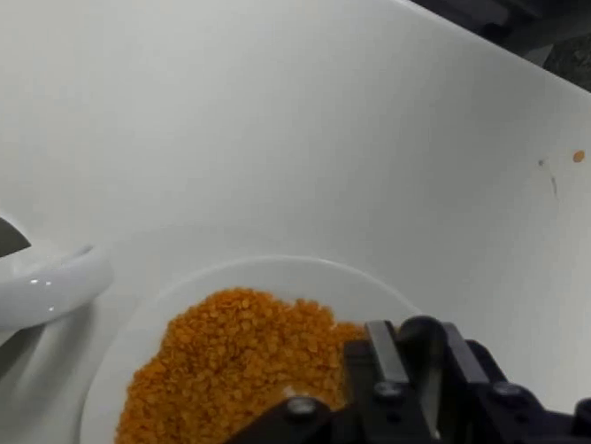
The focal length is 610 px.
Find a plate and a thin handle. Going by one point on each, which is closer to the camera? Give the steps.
Plate: at (311, 278), depth ≈ 29.0 cm
Thin handle: at (28, 300), depth ≈ 20.7 cm
Compare the depths: 20.7 < 29.0
Closer: thin handle
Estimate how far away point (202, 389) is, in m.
0.291
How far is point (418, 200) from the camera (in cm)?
29.2
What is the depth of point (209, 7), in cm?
26.6
